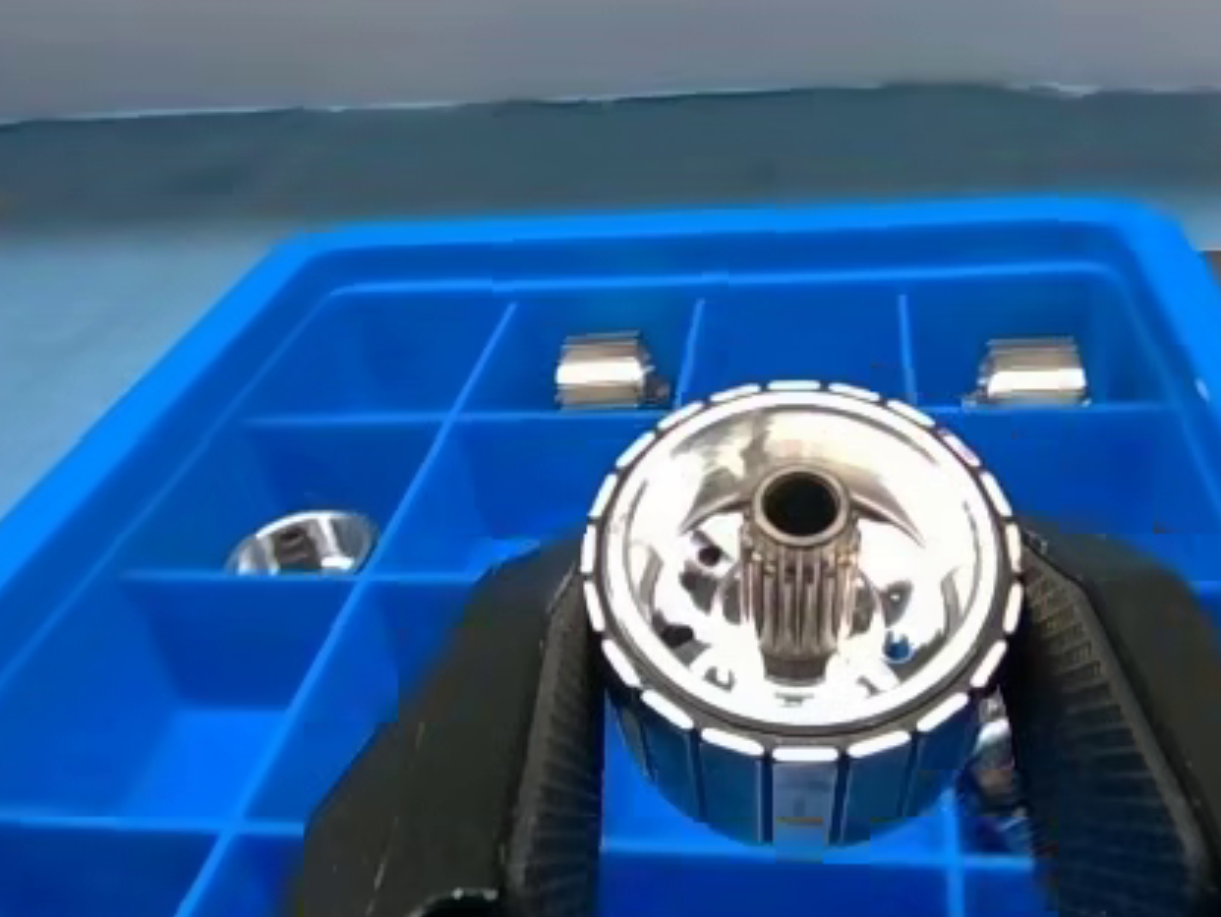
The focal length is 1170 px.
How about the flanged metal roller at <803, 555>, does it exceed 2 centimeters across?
Yes
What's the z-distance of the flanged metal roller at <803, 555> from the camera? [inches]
3 inches
